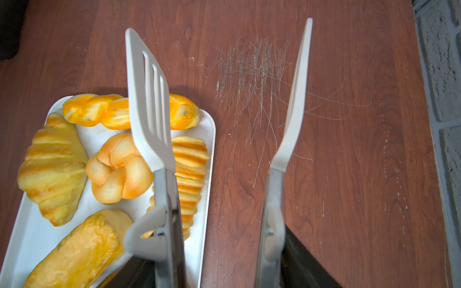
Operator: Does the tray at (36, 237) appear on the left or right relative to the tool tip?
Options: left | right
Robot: left
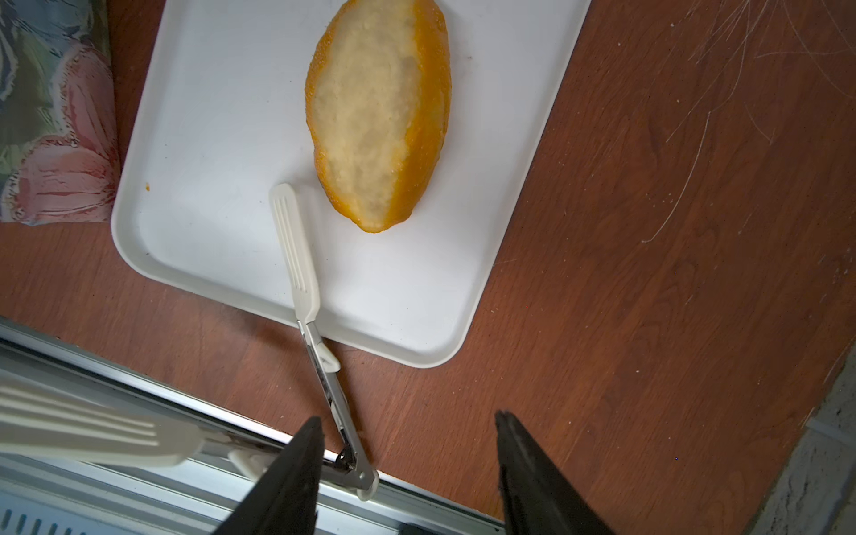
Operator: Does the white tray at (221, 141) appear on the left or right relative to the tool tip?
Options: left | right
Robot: left
